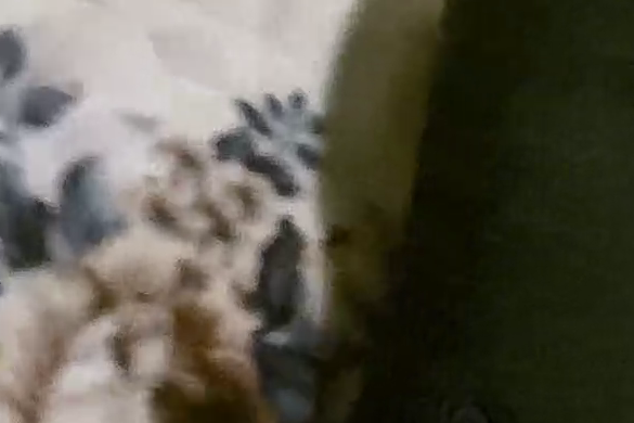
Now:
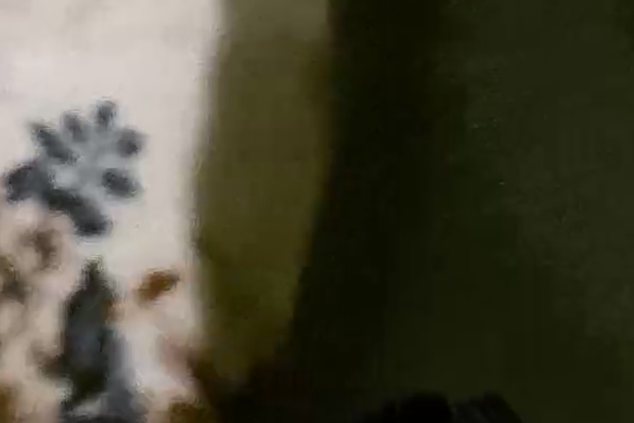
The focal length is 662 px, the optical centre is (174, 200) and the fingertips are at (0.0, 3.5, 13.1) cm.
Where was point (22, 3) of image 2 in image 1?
[229, 2]
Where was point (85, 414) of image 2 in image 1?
[274, 342]
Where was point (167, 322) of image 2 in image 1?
[345, 270]
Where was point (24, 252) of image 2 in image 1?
[230, 202]
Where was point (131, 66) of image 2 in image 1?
[318, 65]
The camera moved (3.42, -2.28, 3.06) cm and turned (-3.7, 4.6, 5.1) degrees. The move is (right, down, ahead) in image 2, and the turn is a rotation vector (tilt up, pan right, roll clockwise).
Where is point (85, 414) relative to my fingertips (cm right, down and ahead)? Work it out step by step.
Match in image 1: (274, 342)
Lens distortion: small
With the camera's turn undone = (274, 342) rotated by (3.7, -4.6, -5.1) degrees = (229, 290)
Parallax in x = 229 - 85 = 144 px
Pixels from centre = 229 - 174 = 55 px
Depth = (focal length · move right - pixels from centre · move ahead) / parallax = (662 · 3.42 - 55 · 3.06) / 144 = (2264.04 - 168.3) / 144 = 2095.74 / 144 = 14.6 cm
Right of the camera ≈ -2.0 cm
Down from the camera ≈ 4.9 cm
Offset = (right, down, depth) - fingertips = (-2.0, 4.9, 14.6) - (0.0, 3.5, 13.1) = (-2.0, 1.4, 1.5) cm
Would the fingertips close on that exact spot? maybe
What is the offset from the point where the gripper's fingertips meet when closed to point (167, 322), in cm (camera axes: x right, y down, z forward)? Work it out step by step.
Match in image 1: (345, 270)
Lens distortion: small
With the camera's turn undone = (345, 270) rotated by (3.7, -4.6, -5.1) degrees = (292, 213)
Parallax in x = 292 - 167 = 125 px
Pixels from centre = 292 - 174 = 118 px
Depth = (focal length · move right - pixels from centre · move ahead) / parallax = (662 · 3.42 - 118 · 3.06) / 125 = (2264.04 - 361.08) / 125 = 1902.96 / 125 = 15.2 cm
Right of the camera = (x - centre x) · depth / focal length = (167 - 174) · 15.2 / 662 = -0.2 cm
Down from the camera = (y - centre y) · depth / focal length = (322 - 200) · 15.2 / 662 = 2.8 cm
Offset = (right, down, depth) - fingertips = (-0.2, 2.8, 15.2) - (0.0, 3.5, 13.1) = (-0.2, -0.7, 2.1) cm
Would the fingertips close on that exact spot? no
